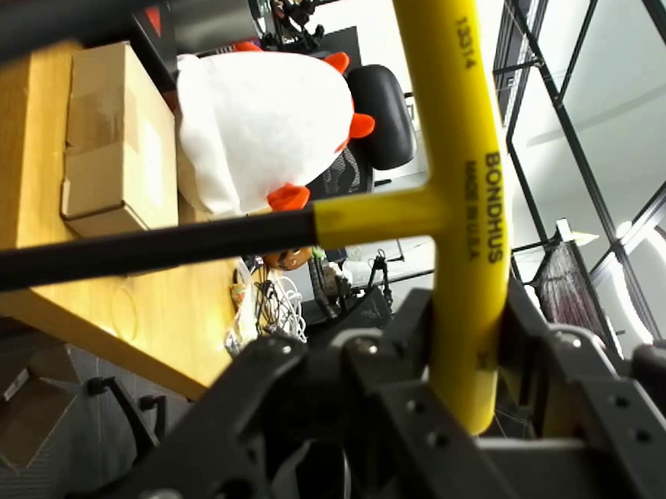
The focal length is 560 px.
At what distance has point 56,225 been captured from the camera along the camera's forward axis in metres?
0.36

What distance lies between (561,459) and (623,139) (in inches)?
204.62

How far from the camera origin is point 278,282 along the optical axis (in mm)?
1014

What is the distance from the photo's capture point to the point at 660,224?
4.49 meters

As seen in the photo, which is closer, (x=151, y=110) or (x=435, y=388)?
(x=435, y=388)

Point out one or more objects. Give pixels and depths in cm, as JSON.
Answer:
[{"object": "yellow screwdriver", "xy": [453, 208], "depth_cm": 12.3}]

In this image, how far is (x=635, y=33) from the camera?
4.18 m

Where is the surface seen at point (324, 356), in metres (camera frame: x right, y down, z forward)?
(-0.002, 0.023, 0.120)

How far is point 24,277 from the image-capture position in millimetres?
131

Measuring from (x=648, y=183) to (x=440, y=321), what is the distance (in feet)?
16.60

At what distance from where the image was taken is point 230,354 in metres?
0.69

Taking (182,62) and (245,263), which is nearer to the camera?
(182,62)

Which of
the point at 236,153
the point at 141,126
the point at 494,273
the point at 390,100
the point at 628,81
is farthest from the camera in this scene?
the point at 628,81

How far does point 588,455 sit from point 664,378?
0.04 metres

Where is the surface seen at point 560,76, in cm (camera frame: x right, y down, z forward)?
(207.1, -157.9, 505.2)

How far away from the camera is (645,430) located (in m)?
0.09

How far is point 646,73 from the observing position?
420.0cm

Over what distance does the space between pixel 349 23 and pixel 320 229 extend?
548.4 centimetres
